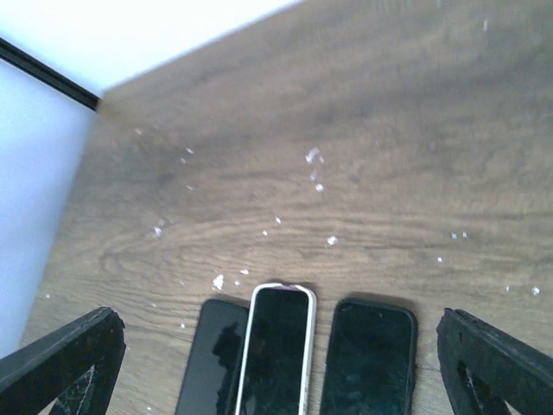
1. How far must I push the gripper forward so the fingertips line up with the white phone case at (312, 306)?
0.193 m.
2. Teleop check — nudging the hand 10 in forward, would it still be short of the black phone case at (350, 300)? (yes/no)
No.
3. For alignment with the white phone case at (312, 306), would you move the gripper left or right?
Right.
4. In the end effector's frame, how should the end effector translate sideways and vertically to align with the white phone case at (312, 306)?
0.034 m to the right, then 0.162 m down.
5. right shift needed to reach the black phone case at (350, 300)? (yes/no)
Yes.
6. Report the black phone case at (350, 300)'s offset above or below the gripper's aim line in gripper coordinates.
0.145 m down.
